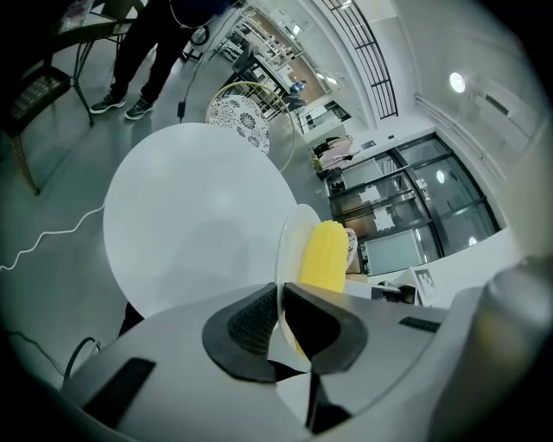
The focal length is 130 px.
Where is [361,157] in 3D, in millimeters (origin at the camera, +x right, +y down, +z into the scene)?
(2736, -2066, 3635)

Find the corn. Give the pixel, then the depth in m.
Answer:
(323, 255), 0.130 m

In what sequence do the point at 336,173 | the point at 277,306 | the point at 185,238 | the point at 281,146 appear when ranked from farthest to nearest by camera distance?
the point at 336,173
the point at 281,146
the point at 185,238
the point at 277,306

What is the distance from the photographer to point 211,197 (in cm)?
23.9

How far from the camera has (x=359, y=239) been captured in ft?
10.53

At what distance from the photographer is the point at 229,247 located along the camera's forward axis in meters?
0.24

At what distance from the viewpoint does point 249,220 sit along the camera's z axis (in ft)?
1.01

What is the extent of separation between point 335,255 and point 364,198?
417.9 cm

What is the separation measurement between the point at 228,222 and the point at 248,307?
0.21 metres

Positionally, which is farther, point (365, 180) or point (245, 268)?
point (365, 180)

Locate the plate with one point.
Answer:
(286, 251)

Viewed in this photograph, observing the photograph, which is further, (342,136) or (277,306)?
(342,136)

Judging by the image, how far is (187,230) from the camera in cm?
18.5

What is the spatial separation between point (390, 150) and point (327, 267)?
5.33 metres

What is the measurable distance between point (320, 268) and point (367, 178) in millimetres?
4569

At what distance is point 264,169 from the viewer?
0.41 m

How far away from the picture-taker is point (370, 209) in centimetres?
324.8

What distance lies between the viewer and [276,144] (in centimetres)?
238.6

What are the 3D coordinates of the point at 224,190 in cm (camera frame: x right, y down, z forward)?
(-11.8, -6.5, 27.0)
